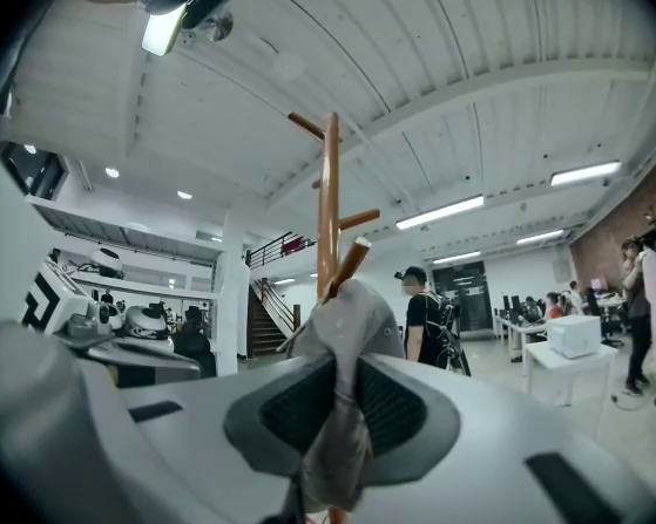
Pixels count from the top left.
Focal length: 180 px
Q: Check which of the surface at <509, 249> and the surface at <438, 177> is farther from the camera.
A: The surface at <509, 249> is the more distant one.
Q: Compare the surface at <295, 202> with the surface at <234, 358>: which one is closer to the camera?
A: Looks like the surface at <234, 358>.
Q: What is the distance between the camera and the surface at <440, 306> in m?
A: Roughly 1.08 meters.
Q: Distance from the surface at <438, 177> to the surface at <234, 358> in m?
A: Around 3.12 meters.
